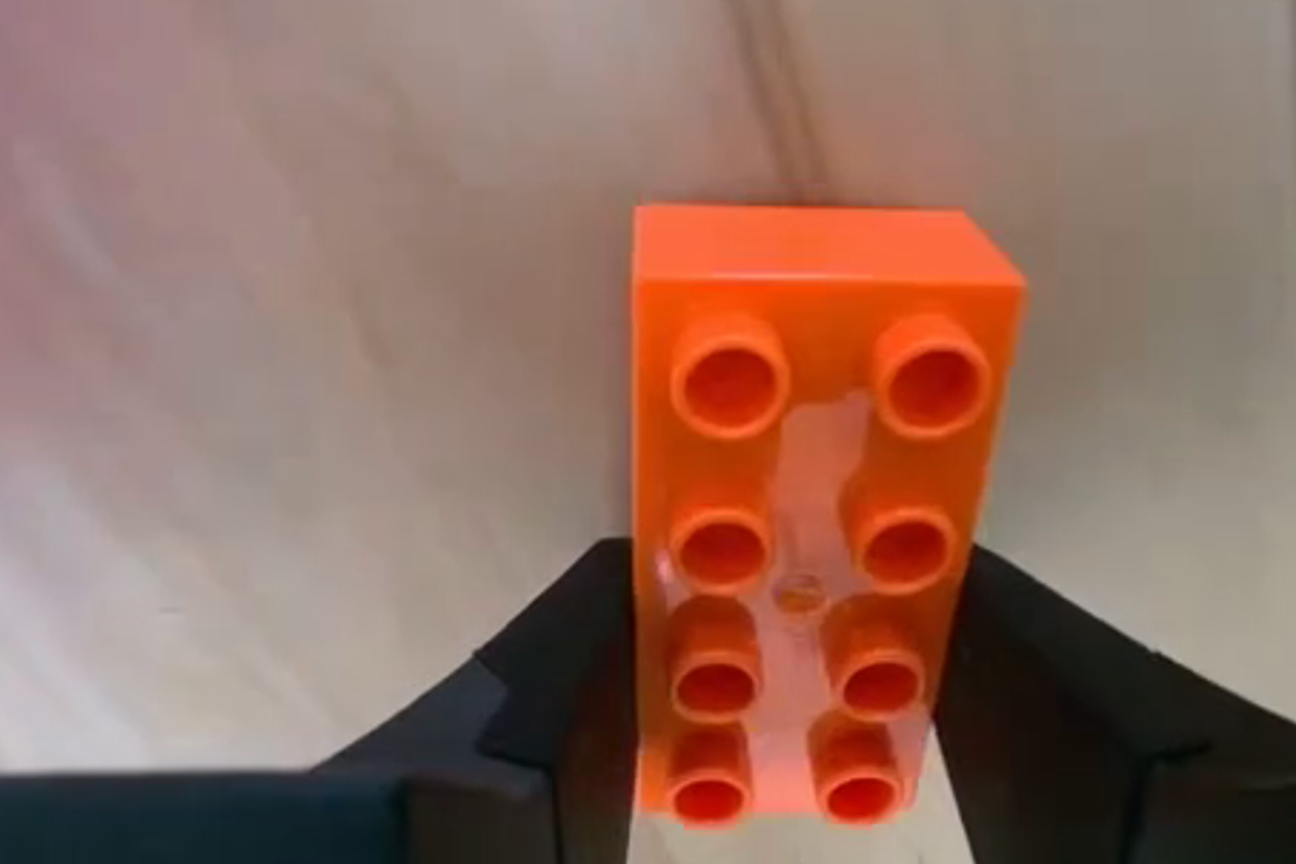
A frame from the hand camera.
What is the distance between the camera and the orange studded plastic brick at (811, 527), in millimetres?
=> about 89 mm
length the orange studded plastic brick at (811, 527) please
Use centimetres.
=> about 6.5 cm
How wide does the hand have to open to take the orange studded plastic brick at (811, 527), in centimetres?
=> about 3.2 cm
